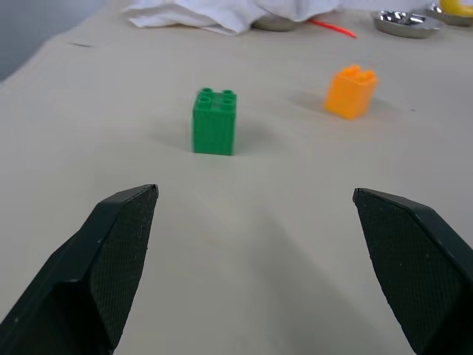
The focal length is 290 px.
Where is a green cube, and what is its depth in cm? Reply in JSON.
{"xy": [215, 121], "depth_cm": 20.4}
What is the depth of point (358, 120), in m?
0.267
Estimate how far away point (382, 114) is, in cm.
27.9
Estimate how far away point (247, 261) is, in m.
0.141
